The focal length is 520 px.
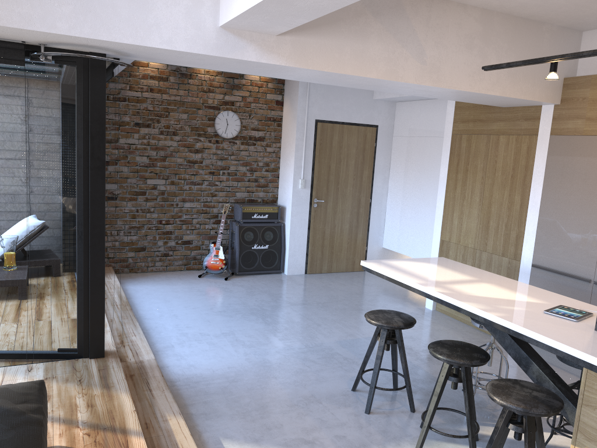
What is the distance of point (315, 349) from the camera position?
4.55 m

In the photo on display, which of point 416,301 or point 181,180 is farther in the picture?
point 181,180

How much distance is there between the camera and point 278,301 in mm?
5876

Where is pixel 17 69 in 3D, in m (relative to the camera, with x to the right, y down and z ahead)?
(-1.77, -1.02, 3.26)

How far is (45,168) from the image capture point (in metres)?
3.38

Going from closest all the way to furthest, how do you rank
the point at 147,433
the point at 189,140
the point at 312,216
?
the point at 147,433 < the point at 189,140 < the point at 312,216

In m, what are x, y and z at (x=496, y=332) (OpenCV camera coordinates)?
(1.26, 0.64, 3.28)

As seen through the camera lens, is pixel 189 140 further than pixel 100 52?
Yes

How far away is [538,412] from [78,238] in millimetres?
2911

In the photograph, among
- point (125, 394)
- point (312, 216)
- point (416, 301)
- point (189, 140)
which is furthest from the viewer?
point (312, 216)

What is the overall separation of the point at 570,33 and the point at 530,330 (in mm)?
2971

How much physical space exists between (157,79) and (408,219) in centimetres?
378

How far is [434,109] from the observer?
262 inches

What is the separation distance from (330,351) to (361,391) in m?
0.75

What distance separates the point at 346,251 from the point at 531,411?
513 cm

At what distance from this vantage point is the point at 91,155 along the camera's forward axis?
3.37 meters

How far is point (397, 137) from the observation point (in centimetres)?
737

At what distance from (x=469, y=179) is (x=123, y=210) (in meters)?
4.14

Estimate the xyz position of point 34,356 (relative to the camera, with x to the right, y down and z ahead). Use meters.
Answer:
(-1.82, 0.86, 3.56)

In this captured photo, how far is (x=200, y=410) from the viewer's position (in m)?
3.40

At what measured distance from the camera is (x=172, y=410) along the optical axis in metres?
3.18

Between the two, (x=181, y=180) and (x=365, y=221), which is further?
(x=365, y=221)

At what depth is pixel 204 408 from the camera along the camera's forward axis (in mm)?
3423
